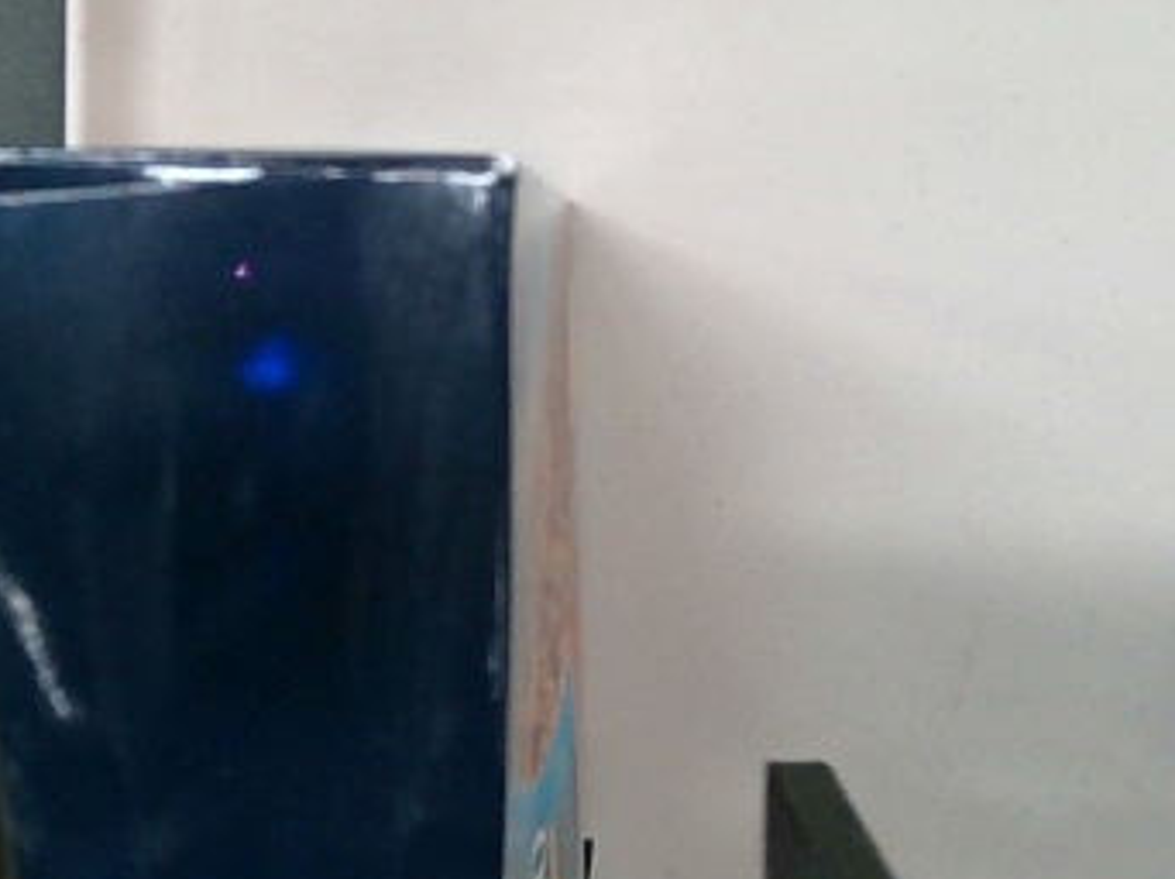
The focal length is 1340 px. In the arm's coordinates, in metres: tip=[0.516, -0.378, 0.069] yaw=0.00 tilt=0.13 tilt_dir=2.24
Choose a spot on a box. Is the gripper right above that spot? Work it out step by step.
Box: at (262, 386)
Spot straight below the gripper: (374, 770)
Offset right in the picture ≈ 0.000 m
Offset up in the picture ≈ 0.052 m
Picture right, in the arm's axes = (cos(yaw), sin(yaw)) = (cos(0.00), sin(0.00)) = (1.000, 0.000)
Picture up, in the arm's axes = (-sin(yaw), cos(yaw)) = (0.000, 1.000)
Move = offset right * picture right + offset up * picture up = 0.000 * (1.000, 0.000) + 0.052 * (0.000, 1.000) = (0.000, 0.052) m
New position = tip + move = (0.516, -0.378) + (0.000, 0.052) = (0.516, -0.326) m
Length of the move = sqrt(0.000^2 + 0.052^2) = 0.052 m
Lined up (within 0.02 m)? 0.052 >= 0.02, so no
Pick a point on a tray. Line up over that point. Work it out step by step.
Tray: at (949, 568)
Spot straight below the gripper: (374, 770)
Offset right in the picture ≈ 0.084 m
Offset up in the picture ≈ 0.013 m
Picture right, in the arm's axes = (cos(yaw), sin(yaw)) = (cos(0.00), sin(0.00)) = (1.000, 0.000)
Picture up, in the arm's axes = (-sin(yaw), cos(yaw)) = (0.000, 1.000)
Move = offset right * picture right + offset up * picture up = 0.084 * (1.000, 0.000) + 0.013 * (0.000, 1.000) = (0.084, 0.013) m
New position = tip + move = (0.516, -0.378) + (0.084, 0.013) = (0.600, -0.365) m
Length of the move = sqrt(0.084^2 + 0.013^2) = 0.085 m
Already lined up (within 0.02 m)? 0.085 >= 0.02, so no
